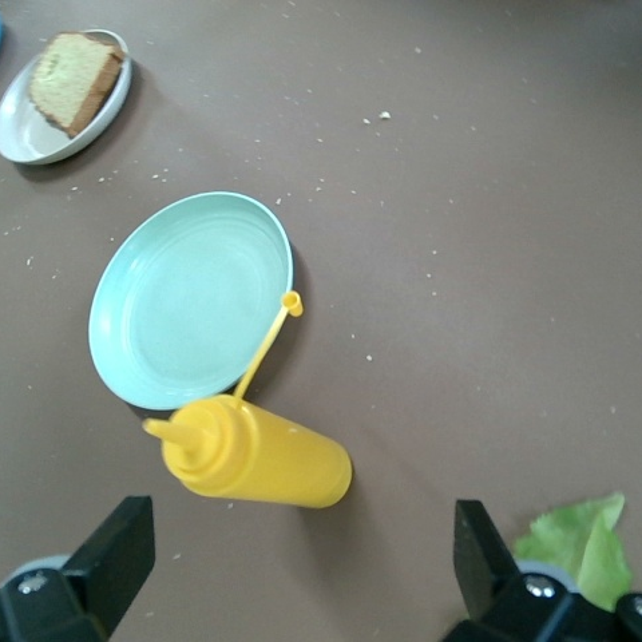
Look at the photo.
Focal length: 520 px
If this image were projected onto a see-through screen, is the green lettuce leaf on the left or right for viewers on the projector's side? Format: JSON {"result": "right"}
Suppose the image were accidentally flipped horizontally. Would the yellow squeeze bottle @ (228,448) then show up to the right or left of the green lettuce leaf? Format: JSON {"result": "right"}
